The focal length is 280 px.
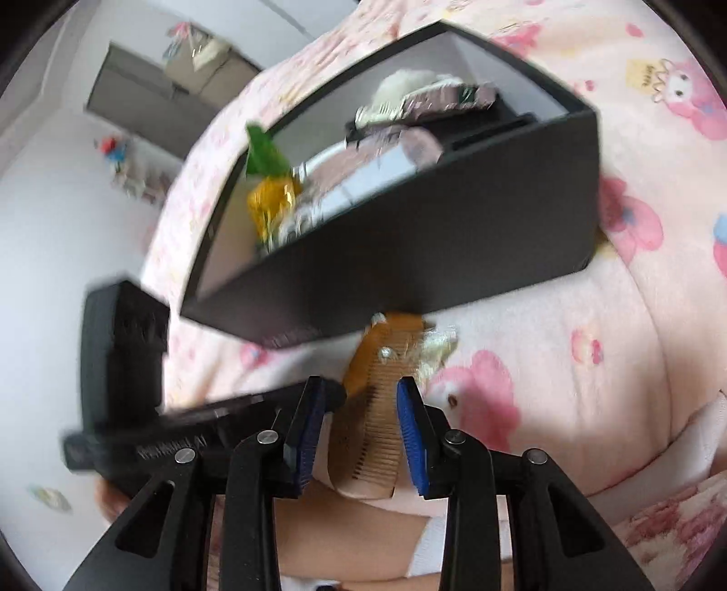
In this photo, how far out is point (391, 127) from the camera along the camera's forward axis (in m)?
0.203

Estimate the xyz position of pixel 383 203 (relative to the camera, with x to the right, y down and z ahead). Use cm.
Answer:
(0.8, -4.0, 9.7)

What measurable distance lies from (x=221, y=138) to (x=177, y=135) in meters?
1.967

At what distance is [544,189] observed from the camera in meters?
0.081

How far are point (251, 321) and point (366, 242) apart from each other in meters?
0.121

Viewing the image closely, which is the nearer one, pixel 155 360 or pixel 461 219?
pixel 461 219

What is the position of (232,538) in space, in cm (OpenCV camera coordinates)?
(-3.0, 5.2, 4.4)

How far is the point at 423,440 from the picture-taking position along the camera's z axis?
80 mm

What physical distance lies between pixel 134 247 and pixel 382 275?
2.602 meters

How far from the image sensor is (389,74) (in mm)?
202

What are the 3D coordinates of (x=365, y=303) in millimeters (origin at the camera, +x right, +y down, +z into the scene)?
(2, -6, 167)

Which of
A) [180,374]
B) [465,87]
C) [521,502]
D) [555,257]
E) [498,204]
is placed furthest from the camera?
[180,374]

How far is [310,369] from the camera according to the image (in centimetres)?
22.4

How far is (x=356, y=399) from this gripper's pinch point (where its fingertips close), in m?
0.033

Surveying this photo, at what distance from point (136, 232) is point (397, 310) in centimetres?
265.0

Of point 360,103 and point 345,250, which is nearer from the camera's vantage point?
point 345,250

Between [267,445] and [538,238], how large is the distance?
0.135 m

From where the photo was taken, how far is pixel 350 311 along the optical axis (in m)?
0.178

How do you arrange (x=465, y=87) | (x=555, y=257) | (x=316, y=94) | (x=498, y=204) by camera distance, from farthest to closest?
(x=316, y=94) → (x=465, y=87) → (x=555, y=257) → (x=498, y=204)

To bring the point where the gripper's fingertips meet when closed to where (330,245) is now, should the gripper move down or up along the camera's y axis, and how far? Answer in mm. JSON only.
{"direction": "up", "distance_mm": 66}

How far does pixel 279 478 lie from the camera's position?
0.070 metres

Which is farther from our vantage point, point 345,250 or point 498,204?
point 345,250

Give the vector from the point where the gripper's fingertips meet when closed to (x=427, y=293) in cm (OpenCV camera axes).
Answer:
(3.5, -4.7, 2.4)

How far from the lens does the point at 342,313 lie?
7.08 inches

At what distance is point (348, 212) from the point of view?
101 mm

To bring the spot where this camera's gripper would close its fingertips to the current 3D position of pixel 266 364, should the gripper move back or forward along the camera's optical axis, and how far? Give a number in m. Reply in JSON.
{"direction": "forward", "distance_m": 0.131}

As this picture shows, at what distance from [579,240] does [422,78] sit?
19.6cm
